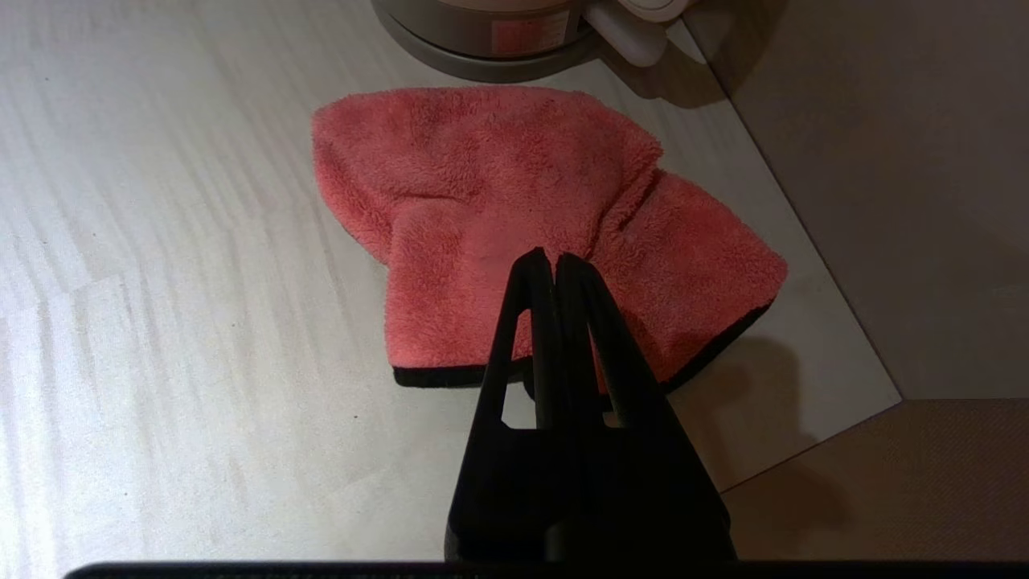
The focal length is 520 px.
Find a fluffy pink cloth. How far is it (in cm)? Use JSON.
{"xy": [531, 209], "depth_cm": 19.5}
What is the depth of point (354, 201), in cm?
23.2
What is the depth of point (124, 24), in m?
0.266
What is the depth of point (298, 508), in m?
0.217
